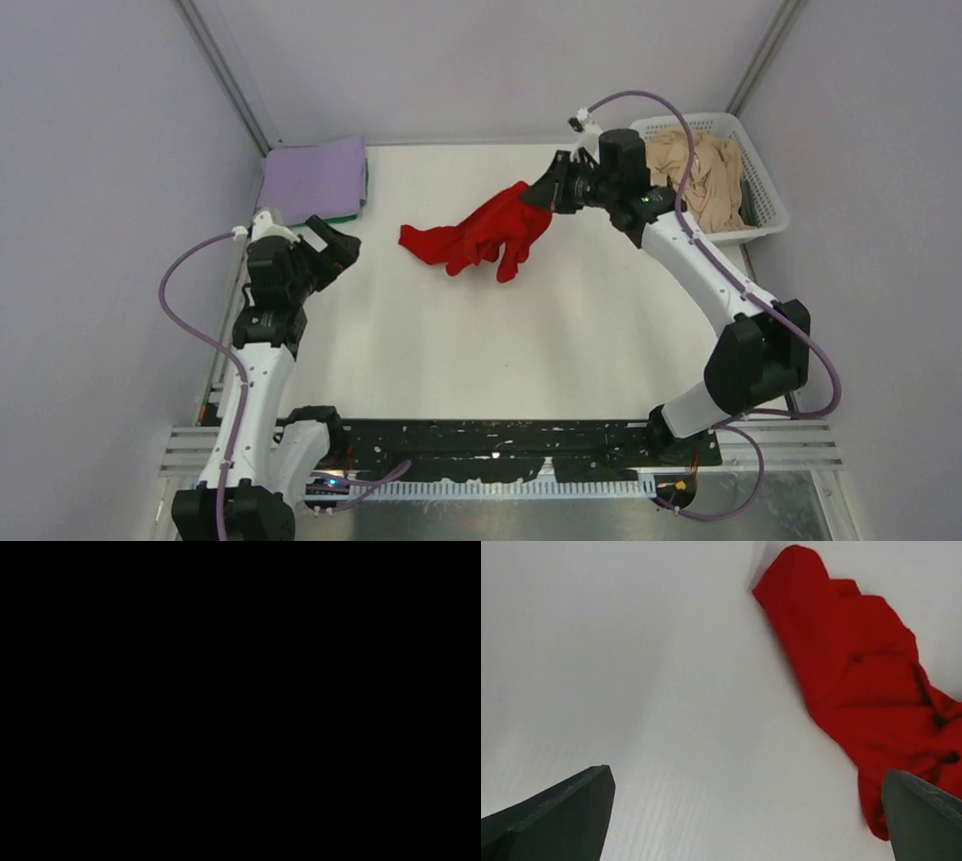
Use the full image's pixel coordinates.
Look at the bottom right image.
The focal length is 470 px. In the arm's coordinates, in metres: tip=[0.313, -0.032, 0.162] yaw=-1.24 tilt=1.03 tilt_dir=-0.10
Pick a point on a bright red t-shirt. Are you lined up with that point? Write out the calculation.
Bright red t-shirt: at (901, 699)
Going straight down, the gripper lands at: (603, 751)
Error right in the picture: about 0.248 m
Error up in the picture: about 0.039 m
Picture right, in the arm's axes = (cos(yaw), sin(yaw)) = (cos(-1.24), sin(-1.24)) = (0.325, -0.946)
Picture up, in the arm's axes = (-sin(yaw), cos(yaw)) = (0.946, 0.325)
Move = error right * picture right + error up * picture up = 0.248 * (0.325, -0.946) + 0.039 * (0.946, 0.325) = (0.117, -0.222) m
Goal = tip + move = (0.313, -0.032) + (0.117, -0.222) = (0.430, -0.254) m
Length of the move = sqrt(0.117^2 + (-0.222)^2) = 0.251 m
Lined up (within 0.02 m)? 0.251 >= 0.02, so no
